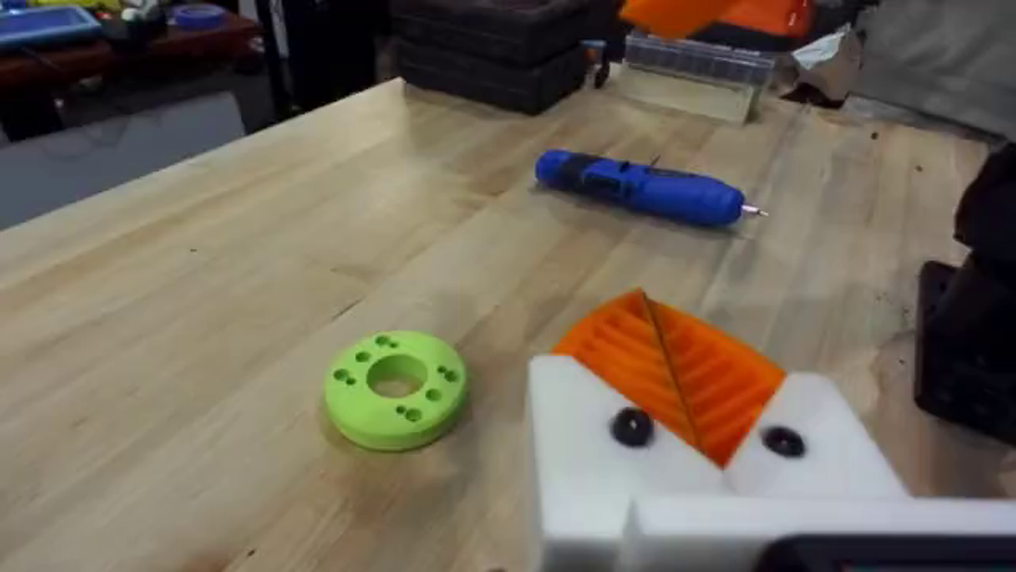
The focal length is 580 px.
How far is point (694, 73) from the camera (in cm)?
79.4
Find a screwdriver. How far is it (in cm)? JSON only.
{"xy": [686, 197], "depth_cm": 54.8}
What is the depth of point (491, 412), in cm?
37.3
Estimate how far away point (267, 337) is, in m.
0.417
